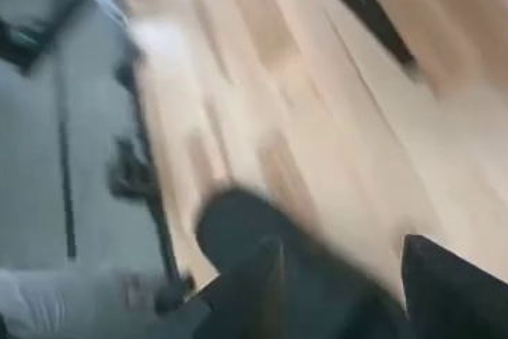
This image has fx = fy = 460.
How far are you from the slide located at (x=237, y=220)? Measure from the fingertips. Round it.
About 32 cm

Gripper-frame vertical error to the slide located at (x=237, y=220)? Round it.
13 cm down

